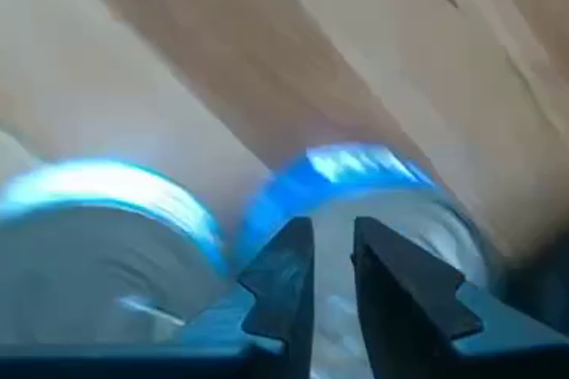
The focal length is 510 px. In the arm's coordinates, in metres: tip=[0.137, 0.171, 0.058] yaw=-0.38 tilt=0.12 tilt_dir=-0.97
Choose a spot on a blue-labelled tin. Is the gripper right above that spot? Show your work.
Blue-labelled tin: at (92, 266)
Spot straight below the gripper: (302, 121)
Error right in the picture ~ -0.066 m
Error up in the picture ~ -0.029 m
Picture right, in the arm's axes = (cos(yaw), sin(yaw)) = (cos(-0.38), sin(-0.38)) = (0.929, -0.371)
Picture up, in the arm's axes = (-sin(yaw), cos(yaw)) = (0.371, 0.929)
Move = error right * picture right + error up * picture up = -0.066 * (0.929, -0.371) + (-0.029) * (0.371, 0.929) = (-0.072, -0.002) m
Goal = tip + move = (0.137, 0.171) + (-0.072, -0.002) = (0.065, 0.169) m
Distance to move = sqrt((-0.072)**2 + (-0.002)**2) = 0.072 m
Lined up (within 0.02 m)? 0.072 >= 0.02, so no
